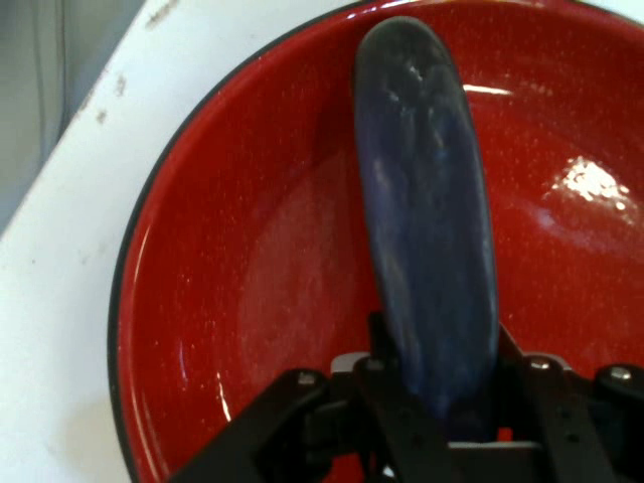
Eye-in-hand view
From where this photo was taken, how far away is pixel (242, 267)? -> about 0.224 metres
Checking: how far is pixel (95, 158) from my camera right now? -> about 0.249 metres
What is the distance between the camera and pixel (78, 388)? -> about 0.220 metres
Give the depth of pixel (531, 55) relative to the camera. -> about 0.230 metres
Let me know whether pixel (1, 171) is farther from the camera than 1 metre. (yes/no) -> no
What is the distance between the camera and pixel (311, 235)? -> about 0.231 metres
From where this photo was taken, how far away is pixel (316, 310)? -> about 0.223 metres
